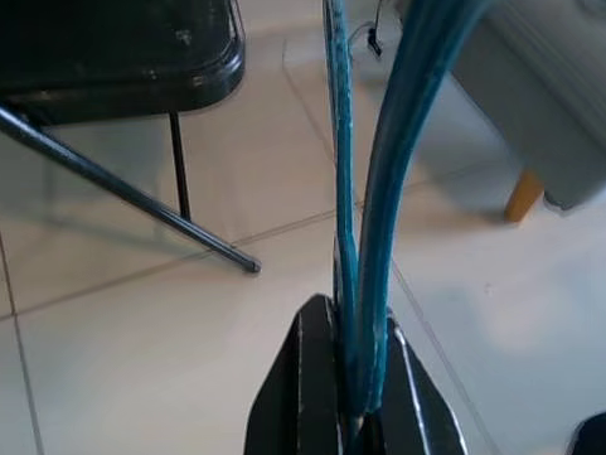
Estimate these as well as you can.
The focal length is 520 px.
Identify whichever of the surface at (195, 73) and the surface at (199, 351) lies farther from the camera.
=> The surface at (199, 351).
How far does the camera sit from the surface at (583, 194) (mm)?
=> 770 millimetres.
How far is the surface at (519, 328) from where the picture was taken (mm)?
=> 857 millimetres.
Estimate how far the surface at (195, 73) lies from the surface at (558, 68) in the physical scene. Give it in mm.
=> 481 millimetres.
How far away does the surface at (13, 358) sit from the point where this was shot (mm)?
=> 794 millimetres.
Distance of the surface at (558, 68) from the lens (mm)?
=> 692 millimetres.
What's the range from the camera to the surface at (82, 252) (mm)?
=> 878 millimetres.
Roughly how far is the surface at (583, 194) from the surface at (13, 358) in the actual scene (mm)?
=> 911 millimetres.
